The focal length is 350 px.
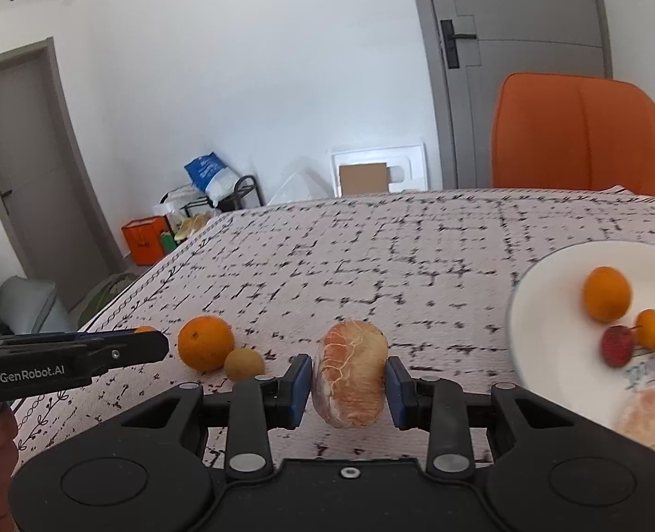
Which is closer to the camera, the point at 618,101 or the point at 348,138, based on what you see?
the point at 618,101

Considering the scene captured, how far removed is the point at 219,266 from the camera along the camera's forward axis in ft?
1.28

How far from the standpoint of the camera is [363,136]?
5.288ft

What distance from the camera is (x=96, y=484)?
41mm

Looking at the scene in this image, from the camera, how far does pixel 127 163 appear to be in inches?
84.61

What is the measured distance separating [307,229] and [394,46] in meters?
1.35

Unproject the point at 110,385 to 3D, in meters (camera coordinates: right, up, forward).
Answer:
(-0.189, -0.100, 0.245)

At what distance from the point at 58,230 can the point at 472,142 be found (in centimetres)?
272.4

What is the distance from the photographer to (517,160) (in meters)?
0.53

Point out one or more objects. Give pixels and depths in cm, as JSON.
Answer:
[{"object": "kiwi", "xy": [244, 364], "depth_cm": 21.5}, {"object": "white plate", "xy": [555, 298], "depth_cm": 18.8}, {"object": "table", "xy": [387, 261], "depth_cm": 31.1}]

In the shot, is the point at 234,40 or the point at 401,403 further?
the point at 234,40

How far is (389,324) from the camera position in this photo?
0.24 metres

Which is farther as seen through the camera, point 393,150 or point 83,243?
point 83,243

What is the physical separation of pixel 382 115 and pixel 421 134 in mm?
202

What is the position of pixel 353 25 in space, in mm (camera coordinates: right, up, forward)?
(98, 1114, 1325)

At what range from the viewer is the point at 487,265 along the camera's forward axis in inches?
10.62

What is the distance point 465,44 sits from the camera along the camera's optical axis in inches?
47.59

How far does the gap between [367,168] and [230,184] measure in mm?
756
